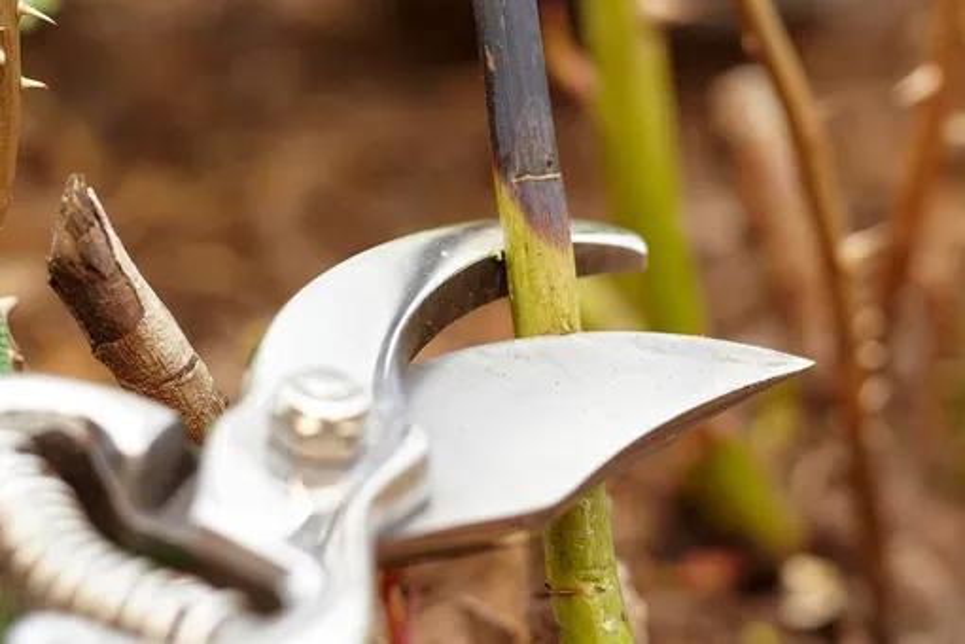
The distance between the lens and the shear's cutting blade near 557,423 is 25.0 centimetres.
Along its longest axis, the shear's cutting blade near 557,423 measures 5.9 centimetres.
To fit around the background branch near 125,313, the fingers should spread 1.1 centimetres.
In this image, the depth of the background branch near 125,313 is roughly 25.5 centimetres.
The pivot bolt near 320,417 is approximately 1.2 centimetres in width.
